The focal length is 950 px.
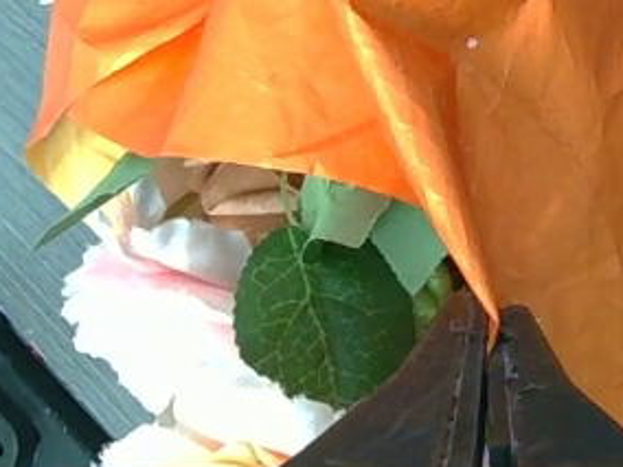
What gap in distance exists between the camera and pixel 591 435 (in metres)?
0.09

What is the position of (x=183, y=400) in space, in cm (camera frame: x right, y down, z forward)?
(-2.2, 3.1, 18.3)

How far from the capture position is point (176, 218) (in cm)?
22.7

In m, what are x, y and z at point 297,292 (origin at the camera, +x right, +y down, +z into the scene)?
(-0.002, 0.011, 0.186)

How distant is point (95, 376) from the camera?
1.260 feet

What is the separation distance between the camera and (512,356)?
0.364 ft

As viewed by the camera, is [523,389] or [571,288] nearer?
[523,389]

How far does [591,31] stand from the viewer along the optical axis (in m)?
0.15

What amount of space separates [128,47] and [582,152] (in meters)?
0.13

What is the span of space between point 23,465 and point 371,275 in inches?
10.28

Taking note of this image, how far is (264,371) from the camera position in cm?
18.2

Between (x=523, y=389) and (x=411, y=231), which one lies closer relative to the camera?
(x=523, y=389)

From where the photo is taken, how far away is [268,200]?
0.707 ft

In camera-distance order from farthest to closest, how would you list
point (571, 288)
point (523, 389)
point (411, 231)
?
point (411, 231), point (571, 288), point (523, 389)

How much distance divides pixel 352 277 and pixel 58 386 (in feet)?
0.82

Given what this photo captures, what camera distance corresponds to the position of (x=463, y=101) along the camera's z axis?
5.76 inches

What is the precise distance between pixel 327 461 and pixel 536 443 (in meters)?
0.02

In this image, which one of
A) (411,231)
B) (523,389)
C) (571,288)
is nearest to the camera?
(523,389)

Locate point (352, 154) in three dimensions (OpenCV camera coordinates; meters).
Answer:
(0.008, -0.015, 0.178)

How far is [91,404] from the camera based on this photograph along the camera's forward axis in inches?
15.33

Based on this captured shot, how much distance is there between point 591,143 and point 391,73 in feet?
0.12
